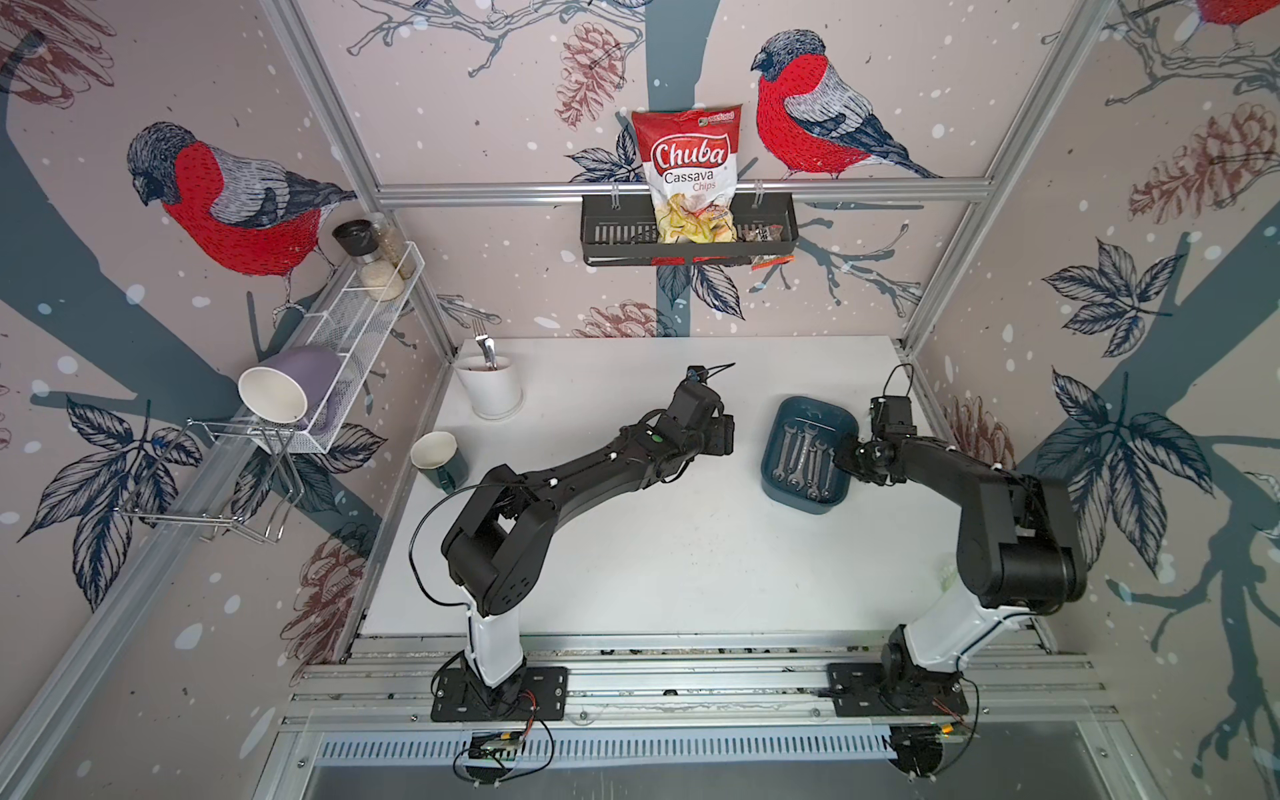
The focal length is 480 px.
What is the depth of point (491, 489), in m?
0.501
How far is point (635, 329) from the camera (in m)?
1.253
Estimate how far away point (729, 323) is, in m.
1.249
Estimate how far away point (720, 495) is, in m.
0.964
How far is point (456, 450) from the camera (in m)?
0.917
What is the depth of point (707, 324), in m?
1.247
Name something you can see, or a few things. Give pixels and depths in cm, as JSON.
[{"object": "metal fork", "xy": [479, 331], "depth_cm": 108.3}, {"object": "white utensil holder", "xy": [495, 391], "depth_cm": 102.4}, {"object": "dark lid spice jar", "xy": [359, 243], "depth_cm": 79.3}, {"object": "green ceramic mug", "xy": [436, 453], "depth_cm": 93.5}, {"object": "cream round jar", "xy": [376, 274], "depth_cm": 84.9}]
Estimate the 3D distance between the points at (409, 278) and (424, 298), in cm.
22.5
